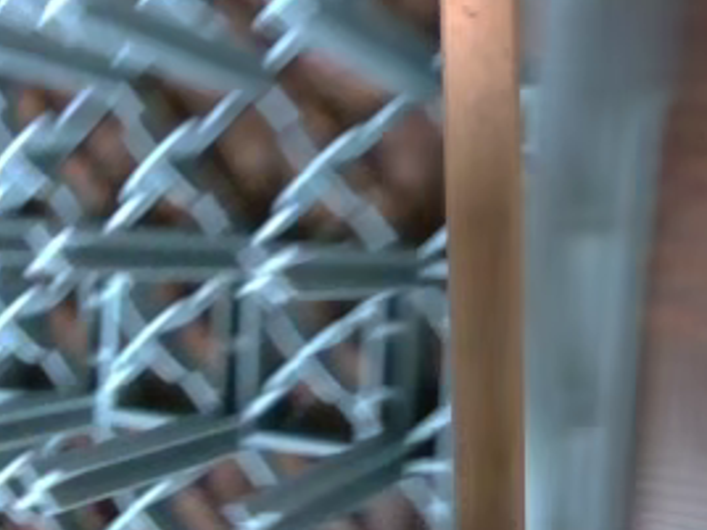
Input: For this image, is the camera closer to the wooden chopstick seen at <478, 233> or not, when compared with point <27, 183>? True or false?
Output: true
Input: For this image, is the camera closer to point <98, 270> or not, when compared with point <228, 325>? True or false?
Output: true
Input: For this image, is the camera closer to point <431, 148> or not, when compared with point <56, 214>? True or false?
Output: true
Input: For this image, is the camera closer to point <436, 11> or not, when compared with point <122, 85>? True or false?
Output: true
